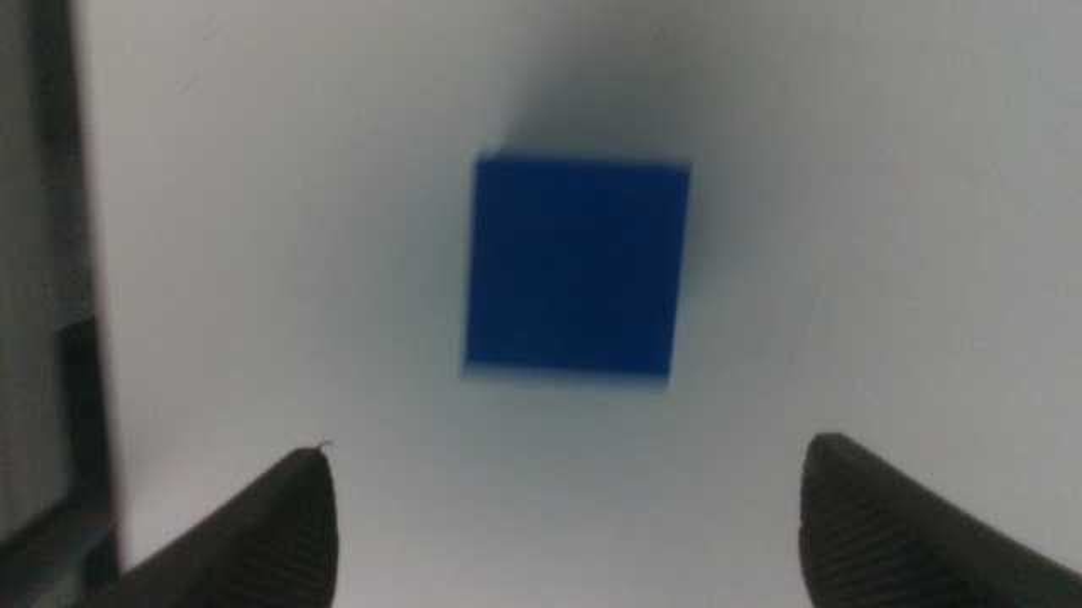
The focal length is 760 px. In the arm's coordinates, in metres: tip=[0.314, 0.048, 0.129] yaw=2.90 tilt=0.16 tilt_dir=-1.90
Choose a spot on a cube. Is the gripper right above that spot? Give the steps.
Cube: at (577, 269)
Spot straight below the gripper: (555, 387)
Gap right in the image ≈ 0.005 m
Gap up in the image ≈ 0.028 m
Image right, in the arm's axes = (cos(yaw), sin(yaw)) = (cos(2.90), sin(2.90)) = (-0.971, 0.239)
Image up, in the arm's axes = (-sin(yaw), cos(yaw)) = (-0.239, -0.971)
Move = gap right × image right + gap up × image up = 0.005 × (-0.971, 0.239) + 0.028 × (-0.239, -0.971) = (-0.012, -0.026) m
Target = tip + move = (0.314, 0.048) + (-0.012, -0.026) = (0.302, 0.022) m
Length of the move = √((-0.012)² + (-0.026)²) = 0.029 m
Lined up (within 0.02 m)? 0.029 ≥ 0.02, so no
